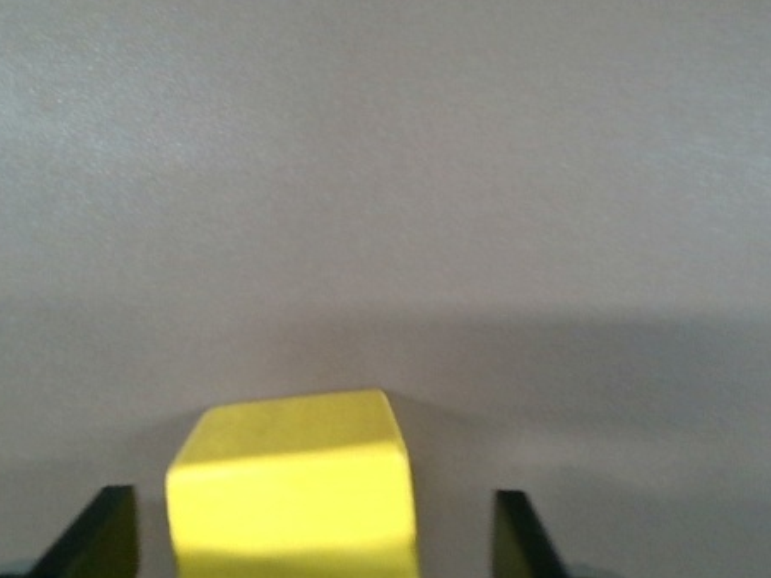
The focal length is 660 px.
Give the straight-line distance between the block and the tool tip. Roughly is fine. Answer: Approx. 3 centimetres.
